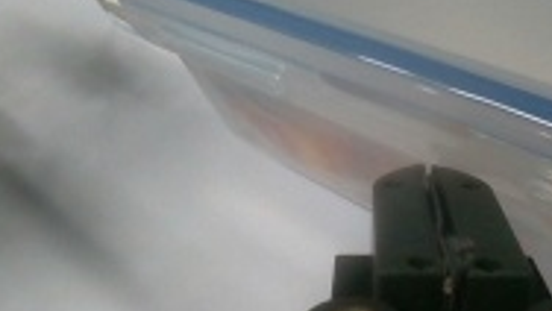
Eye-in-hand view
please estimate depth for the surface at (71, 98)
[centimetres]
27.3 cm
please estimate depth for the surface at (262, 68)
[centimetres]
13.9 cm
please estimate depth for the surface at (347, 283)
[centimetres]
8.6 cm
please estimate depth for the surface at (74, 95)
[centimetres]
27.3 cm
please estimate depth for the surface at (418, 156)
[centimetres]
11.7 cm
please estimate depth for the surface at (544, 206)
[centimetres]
9.2 cm
